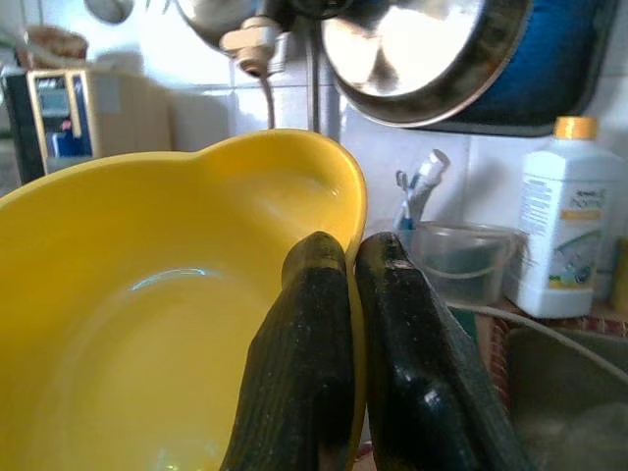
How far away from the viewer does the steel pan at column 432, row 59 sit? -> 0.445 meters
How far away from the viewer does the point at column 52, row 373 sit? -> 0.133 meters
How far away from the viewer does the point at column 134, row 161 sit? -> 0.133 meters
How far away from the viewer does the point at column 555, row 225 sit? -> 0.418 meters
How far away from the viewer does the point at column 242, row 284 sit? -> 0.144 meters
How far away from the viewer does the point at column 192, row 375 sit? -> 0.127 meters
